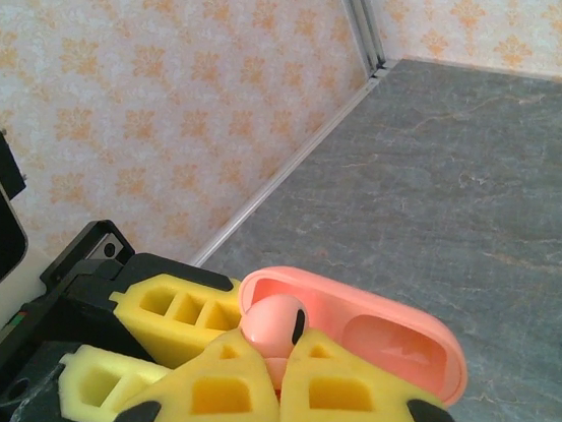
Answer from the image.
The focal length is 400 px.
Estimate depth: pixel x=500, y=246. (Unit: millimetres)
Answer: 486 mm
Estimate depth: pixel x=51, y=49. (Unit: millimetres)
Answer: 508 mm
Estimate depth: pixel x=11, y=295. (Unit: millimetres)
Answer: 138 mm
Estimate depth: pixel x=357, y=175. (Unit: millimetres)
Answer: 659 mm
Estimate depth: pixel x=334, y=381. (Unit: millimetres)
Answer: 71 mm
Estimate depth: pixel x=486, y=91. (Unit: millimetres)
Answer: 651 mm
